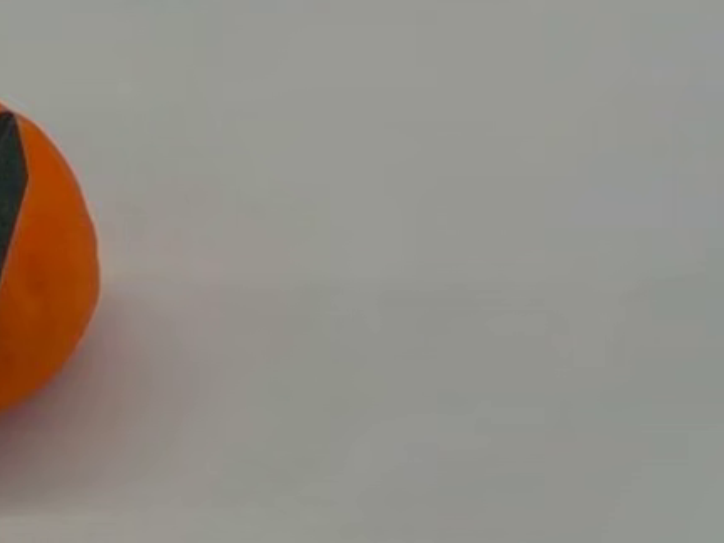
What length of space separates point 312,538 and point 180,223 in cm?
11.0

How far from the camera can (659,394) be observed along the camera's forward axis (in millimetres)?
256

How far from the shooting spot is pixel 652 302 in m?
0.279

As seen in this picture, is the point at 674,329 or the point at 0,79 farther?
the point at 0,79

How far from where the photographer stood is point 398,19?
38.6cm

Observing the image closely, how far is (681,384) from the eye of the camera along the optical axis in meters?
0.258

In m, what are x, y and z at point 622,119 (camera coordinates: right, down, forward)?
(0.081, -0.048, 0.338)

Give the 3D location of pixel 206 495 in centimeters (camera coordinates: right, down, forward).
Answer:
(-3.4, 4.8, 23.6)

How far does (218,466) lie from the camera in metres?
0.241

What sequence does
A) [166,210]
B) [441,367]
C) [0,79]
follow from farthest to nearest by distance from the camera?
[0,79] > [166,210] > [441,367]

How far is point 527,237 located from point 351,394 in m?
0.074

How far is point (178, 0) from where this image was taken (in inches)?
15.69

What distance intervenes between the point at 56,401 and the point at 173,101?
0.128 m

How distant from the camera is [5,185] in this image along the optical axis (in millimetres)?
120

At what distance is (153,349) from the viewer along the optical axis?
26.8 cm

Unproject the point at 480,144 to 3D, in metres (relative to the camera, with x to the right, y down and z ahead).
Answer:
(0.036, -0.039, 0.330)

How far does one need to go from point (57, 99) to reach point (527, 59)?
0.158m

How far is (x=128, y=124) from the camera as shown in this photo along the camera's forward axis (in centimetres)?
33.9

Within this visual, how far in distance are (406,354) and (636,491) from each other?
2.45 inches

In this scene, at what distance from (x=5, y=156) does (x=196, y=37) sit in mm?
268

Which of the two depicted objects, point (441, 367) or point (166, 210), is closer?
point (441, 367)

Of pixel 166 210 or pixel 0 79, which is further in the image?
pixel 0 79

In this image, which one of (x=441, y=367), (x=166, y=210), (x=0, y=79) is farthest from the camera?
(x=0, y=79)
